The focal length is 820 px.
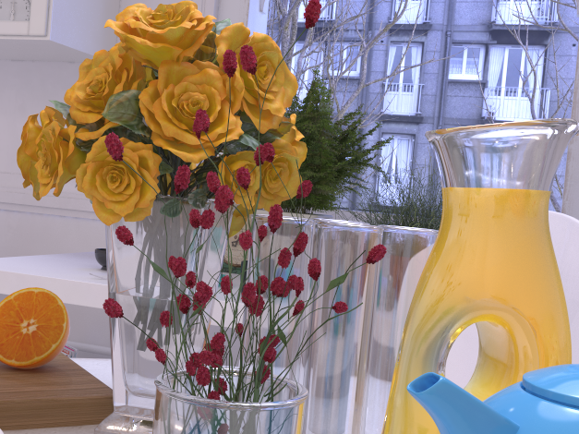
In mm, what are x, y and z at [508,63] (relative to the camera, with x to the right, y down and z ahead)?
(1488, -1047, 5644)

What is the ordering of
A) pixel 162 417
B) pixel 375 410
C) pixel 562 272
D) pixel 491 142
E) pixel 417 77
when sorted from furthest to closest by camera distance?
pixel 417 77, pixel 562 272, pixel 375 410, pixel 491 142, pixel 162 417

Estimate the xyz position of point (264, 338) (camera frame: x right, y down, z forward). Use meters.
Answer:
(-0.01, 0.06, 0.40)

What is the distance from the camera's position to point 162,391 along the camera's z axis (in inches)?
14.9

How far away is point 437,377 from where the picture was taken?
0.33 meters

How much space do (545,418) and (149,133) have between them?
0.33 m

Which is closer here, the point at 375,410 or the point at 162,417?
the point at 162,417

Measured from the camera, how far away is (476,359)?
3.99 feet

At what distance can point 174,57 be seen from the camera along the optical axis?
559 mm

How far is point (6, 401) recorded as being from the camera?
2.06ft

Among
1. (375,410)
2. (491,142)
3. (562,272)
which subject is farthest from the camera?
(562,272)

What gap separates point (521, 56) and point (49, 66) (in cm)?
370

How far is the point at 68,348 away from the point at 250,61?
226cm

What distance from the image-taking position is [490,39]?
568 centimetres

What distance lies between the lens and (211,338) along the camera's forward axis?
2685 millimetres

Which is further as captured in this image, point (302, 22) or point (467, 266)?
point (302, 22)

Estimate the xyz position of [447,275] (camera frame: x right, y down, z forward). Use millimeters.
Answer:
(100, 37, 520)

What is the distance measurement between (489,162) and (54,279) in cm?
134

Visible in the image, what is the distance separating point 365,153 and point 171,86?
1522 mm

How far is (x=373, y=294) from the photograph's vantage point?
55cm

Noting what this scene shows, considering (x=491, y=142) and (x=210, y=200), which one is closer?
(x=491, y=142)

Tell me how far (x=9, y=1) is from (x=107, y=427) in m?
2.12

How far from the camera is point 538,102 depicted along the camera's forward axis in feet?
18.3
